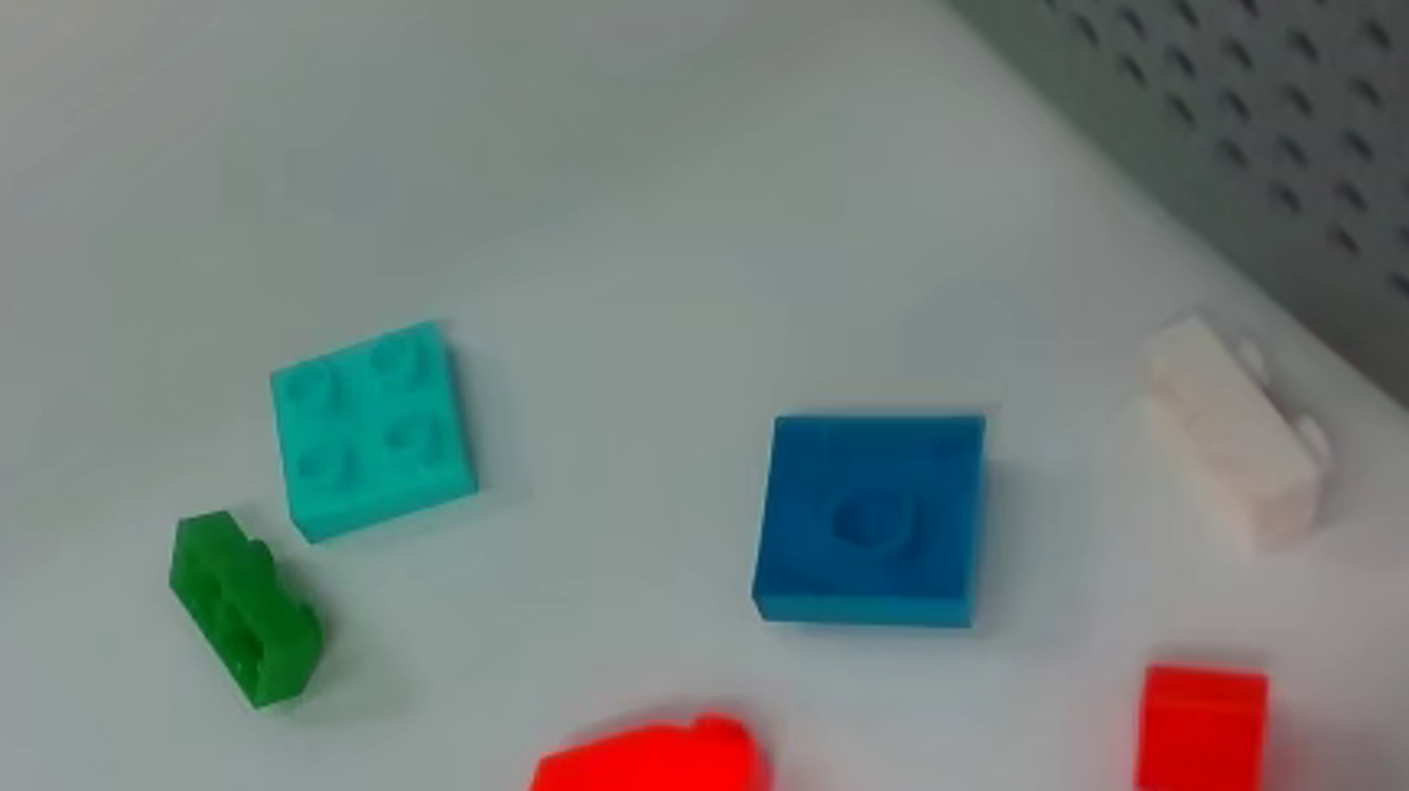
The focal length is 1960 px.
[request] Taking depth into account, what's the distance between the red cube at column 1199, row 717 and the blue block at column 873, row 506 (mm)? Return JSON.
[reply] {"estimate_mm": 57}
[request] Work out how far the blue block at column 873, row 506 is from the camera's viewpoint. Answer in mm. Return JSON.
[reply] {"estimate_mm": 301}
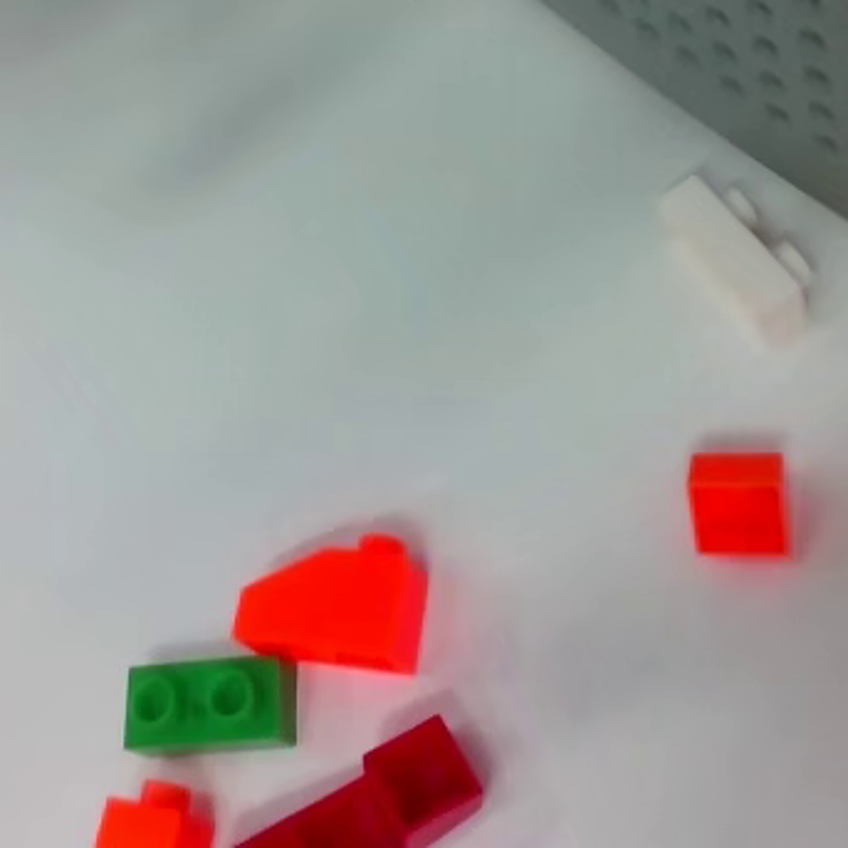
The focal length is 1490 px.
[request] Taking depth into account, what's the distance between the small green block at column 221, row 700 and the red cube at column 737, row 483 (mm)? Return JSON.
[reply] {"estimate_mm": 103}
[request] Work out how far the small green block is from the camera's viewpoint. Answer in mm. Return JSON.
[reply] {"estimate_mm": 281}
